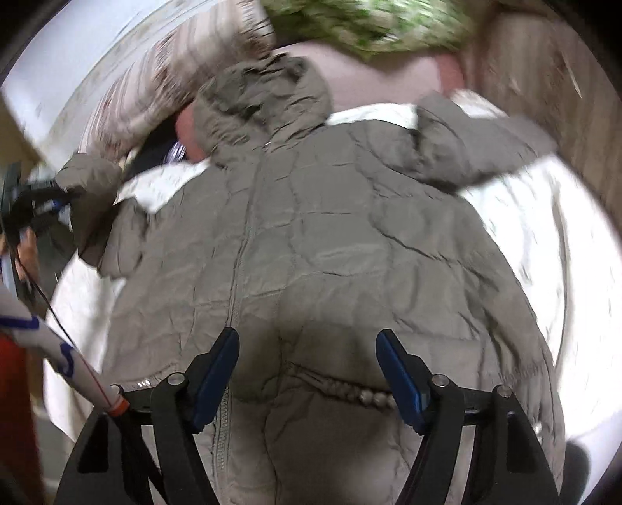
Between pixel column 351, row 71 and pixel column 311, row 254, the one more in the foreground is pixel column 311, row 254.
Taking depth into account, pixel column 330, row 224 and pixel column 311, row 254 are 36 millimetres apart.
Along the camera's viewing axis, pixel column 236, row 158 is 416 millimetres out.
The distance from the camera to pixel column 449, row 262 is 177 millimetres.
